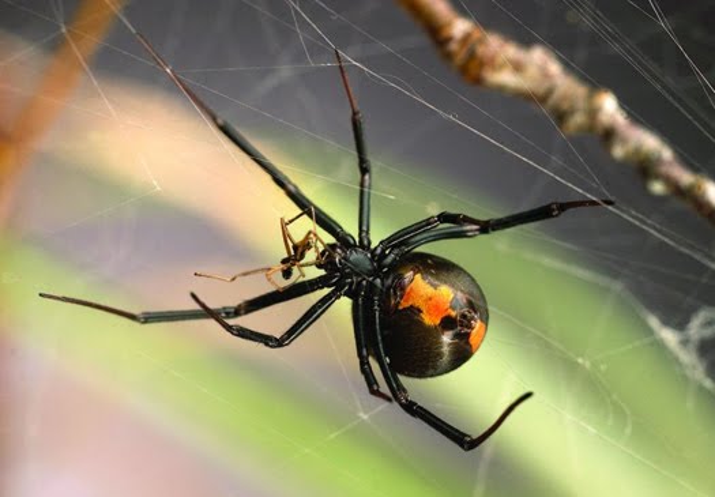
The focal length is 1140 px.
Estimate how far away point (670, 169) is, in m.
0.060
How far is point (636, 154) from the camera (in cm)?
6.0
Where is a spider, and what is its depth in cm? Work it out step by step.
Location: (375, 279)
Opposite edges: (125, 22), (530, 394)
Size in pixels = √((530 - 125)² + (394 - 22)²) = 550 px
Physical size ≈ 3.4 cm
Depth = focal length · physical size / size in pixels = 1140 · 3.4 / 550 = 7.0 cm
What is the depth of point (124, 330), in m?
0.086
